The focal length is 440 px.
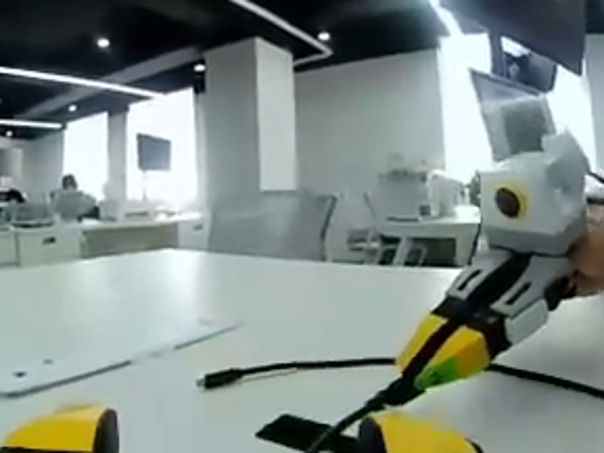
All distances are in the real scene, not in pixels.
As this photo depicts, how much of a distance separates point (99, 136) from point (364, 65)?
150.16 inches

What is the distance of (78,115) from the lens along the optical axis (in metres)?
5.816

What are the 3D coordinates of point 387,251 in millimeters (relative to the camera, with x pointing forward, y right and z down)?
(2559, 504, 148)

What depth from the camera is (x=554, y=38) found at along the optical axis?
2.823 feet

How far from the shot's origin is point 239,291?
0.659m

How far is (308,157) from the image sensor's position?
5.155 m

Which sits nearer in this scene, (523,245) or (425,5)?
(523,245)

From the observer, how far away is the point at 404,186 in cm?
233.4

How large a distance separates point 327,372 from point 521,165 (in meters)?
0.217

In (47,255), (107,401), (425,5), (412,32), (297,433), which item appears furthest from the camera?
(412,32)

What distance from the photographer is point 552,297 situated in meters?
0.259

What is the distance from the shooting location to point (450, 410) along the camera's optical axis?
0.886 ft

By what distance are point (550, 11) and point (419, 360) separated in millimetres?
955

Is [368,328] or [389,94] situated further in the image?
[389,94]

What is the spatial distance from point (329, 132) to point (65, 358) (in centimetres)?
488.5

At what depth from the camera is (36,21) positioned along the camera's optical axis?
3.309 meters

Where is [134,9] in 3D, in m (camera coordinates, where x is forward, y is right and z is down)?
(3.491, -1.479, -2.003)

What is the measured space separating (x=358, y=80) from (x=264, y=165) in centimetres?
166.6

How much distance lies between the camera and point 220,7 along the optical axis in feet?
12.161

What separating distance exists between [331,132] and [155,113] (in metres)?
2.487

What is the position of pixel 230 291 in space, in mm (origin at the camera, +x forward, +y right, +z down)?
(659, -106, 99)

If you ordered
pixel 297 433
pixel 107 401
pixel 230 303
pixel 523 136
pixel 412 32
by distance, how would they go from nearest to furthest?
pixel 297 433
pixel 107 401
pixel 230 303
pixel 523 136
pixel 412 32

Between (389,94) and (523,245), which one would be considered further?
(389,94)
